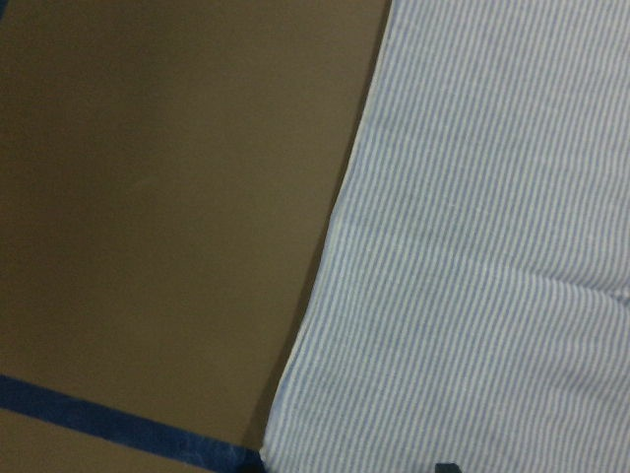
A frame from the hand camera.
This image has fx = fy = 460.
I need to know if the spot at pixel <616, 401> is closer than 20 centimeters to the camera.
yes

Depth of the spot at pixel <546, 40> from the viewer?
about 16.2 centimeters

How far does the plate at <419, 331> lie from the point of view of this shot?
The camera can't see the plate from here.

